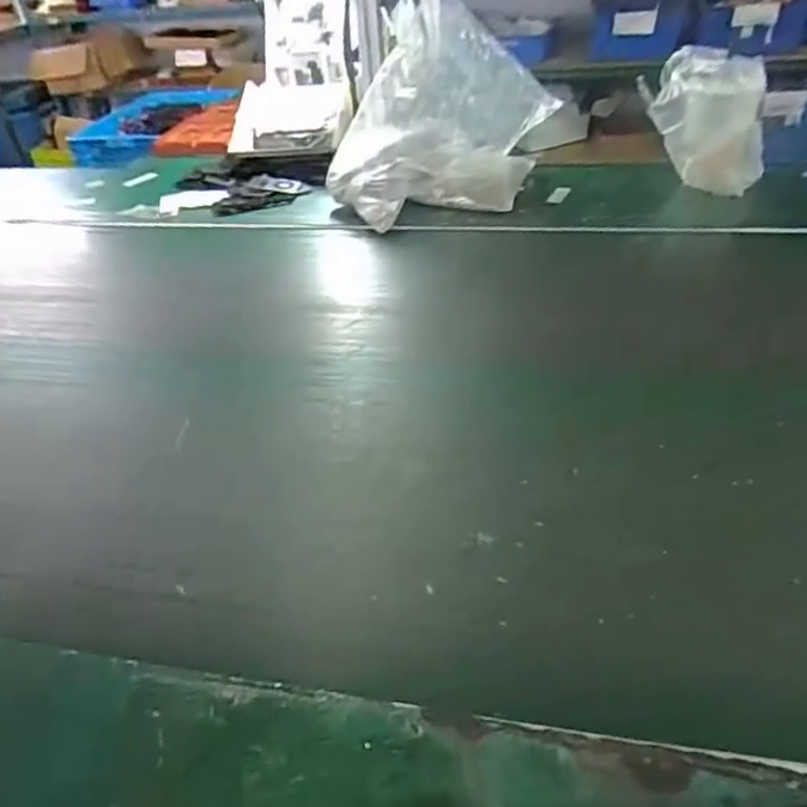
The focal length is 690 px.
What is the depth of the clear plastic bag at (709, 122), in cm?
107.2
